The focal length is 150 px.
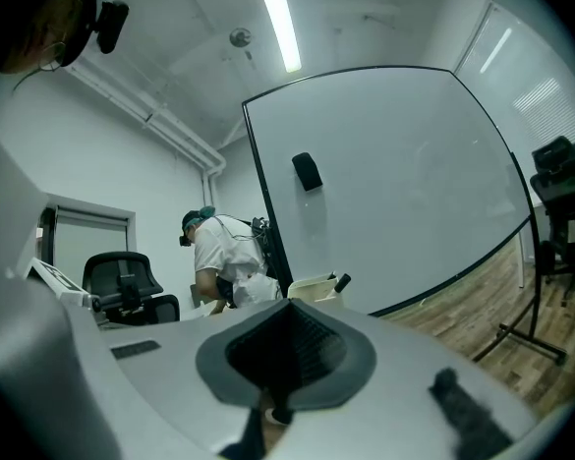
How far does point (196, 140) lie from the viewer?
5.597 feet

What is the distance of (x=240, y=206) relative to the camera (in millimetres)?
2393

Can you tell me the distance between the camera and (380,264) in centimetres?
36.8

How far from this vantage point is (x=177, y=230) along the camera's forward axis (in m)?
1.58

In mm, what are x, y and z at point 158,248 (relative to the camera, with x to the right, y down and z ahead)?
(-1329, 193, 1257)

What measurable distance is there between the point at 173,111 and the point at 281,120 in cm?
250.0

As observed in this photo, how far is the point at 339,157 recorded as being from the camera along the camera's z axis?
16.55 inches

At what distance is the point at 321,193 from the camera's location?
42.7 cm

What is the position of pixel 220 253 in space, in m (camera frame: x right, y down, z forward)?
(-0.294, 0.102, 0.619)

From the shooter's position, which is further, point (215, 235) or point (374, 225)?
point (215, 235)

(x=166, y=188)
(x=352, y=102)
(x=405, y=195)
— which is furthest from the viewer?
(x=166, y=188)

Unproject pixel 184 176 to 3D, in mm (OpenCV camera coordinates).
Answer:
(-1551, -796, 1901)

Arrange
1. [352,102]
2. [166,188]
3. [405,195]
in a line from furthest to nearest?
[166,188]
[352,102]
[405,195]

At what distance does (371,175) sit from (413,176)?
0.458 feet

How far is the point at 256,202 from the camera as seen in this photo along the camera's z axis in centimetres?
233.5

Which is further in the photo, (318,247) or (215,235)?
(215,235)

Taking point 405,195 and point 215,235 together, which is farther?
point 215,235

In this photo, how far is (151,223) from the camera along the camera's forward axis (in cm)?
124.3

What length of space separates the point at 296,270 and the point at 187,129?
220.7cm

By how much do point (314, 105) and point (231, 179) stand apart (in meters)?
2.36

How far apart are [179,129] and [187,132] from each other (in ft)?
0.42

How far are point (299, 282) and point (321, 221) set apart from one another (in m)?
0.18

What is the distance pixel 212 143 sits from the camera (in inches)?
95.08
